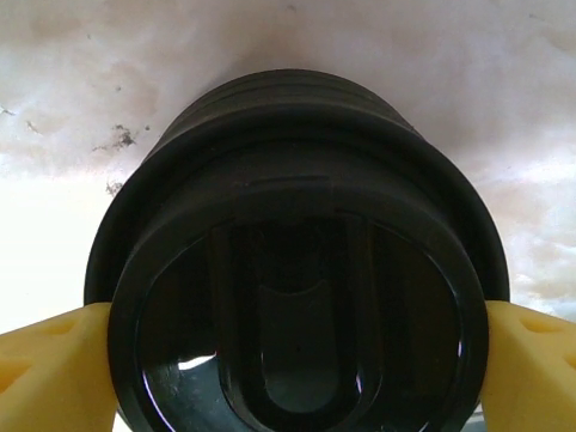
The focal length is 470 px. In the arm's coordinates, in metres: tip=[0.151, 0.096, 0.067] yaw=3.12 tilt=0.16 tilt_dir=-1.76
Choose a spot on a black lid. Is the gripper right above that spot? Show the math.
Black lid: at (298, 263)
Going straight down, the gripper lands at: (299, 327)
Gap right in the image ≈ -0.001 m
Gap up in the image ≈ 0.018 m
Image right, in the arm's axes = (cos(yaw), sin(yaw)) = (cos(3.12), sin(3.12)) = (-1.000, 0.022)
Image up, in the arm's axes = (-sin(yaw), cos(yaw)) = (-0.022, -1.000)
Move = gap right · image right + gap up · image up = -0.001 · (-1.000, 0.022) + 0.018 · (-0.022, -1.000) = (0.001, -0.018) m
Target = tip + move = (0.151, 0.096) + (0.001, -0.018) = (0.152, 0.078) m
Length of the move = √(0.001² + (-0.018)²) = 0.018 m
Lined up (within 0.02 m)? 0.018 < 0.02, so yes
